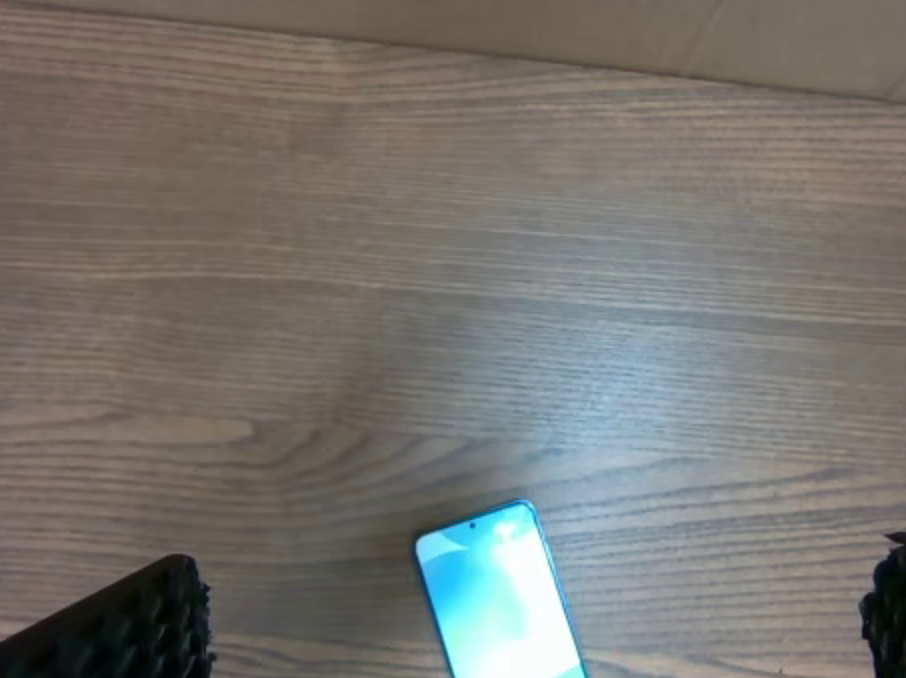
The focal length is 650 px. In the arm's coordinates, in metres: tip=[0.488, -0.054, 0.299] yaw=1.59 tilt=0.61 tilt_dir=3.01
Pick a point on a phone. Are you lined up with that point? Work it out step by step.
Phone: at (485, 561)
Going straight down, the gripper lands at: (464, 491)
Gap right in the image ≈ 0.012 m
Gap up in the image ≈ -0.040 m
Image right, in the arm's axes = (cos(yaw), sin(yaw)) = (cos(1.59), sin(1.59)) = (-0.019, 1.000)
Image up, in the arm's axes = (-sin(yaw), cos(yaw)) = (-1.000, -0.019)
Move = gap right × image right + gap up × image up = 0.012 × (-0.019, 1.000) + (-0.040) × (-1.000, -0.019) = (0.040, 0.013) m
New position = tip + move = (0.488, -0.054) + (0.040, 0.013) = (0.528, -0.041) m
Distance to move = √(0.040² + 0.013²) = 0.042 m
Lined up (within 0.02 m)? 0.042 ≥ 0.02, so no
